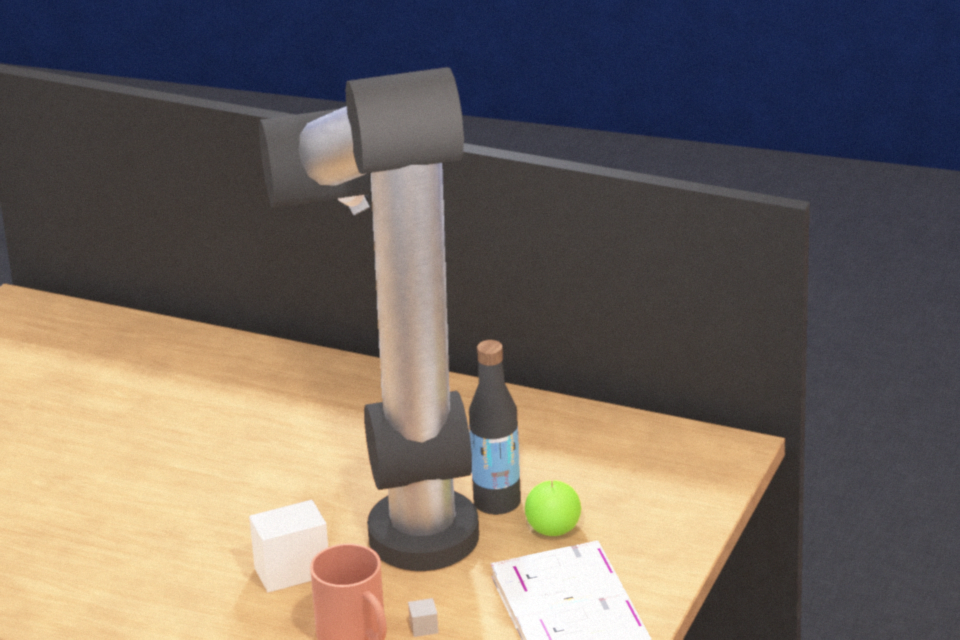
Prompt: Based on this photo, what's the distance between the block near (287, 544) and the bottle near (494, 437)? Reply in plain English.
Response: It comes to 29 cm.

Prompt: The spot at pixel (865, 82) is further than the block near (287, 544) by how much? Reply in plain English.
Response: Close to 234 cm.

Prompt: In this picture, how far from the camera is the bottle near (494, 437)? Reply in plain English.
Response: Roughly 371 cm.

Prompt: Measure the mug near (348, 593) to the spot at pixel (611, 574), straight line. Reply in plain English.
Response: 33 cm or so.

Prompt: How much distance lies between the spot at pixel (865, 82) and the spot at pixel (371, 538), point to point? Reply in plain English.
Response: I get 255 cm.

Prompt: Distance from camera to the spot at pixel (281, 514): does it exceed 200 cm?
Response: Yes

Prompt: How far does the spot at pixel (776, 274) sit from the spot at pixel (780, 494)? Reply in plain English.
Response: That's roughly 34 cm.

